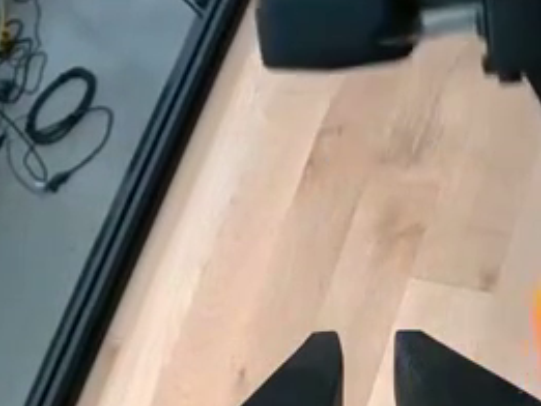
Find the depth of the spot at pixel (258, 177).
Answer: Approximately 0.450 m.
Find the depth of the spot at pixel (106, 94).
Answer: Approximately 2.164 m.
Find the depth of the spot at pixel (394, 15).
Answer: Approximately 0.173 m.
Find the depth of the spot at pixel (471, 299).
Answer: Approximately 0.330 m.
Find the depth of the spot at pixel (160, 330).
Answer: Approximately 0.439 m.
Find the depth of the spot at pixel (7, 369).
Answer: Approximately 1.863 m.
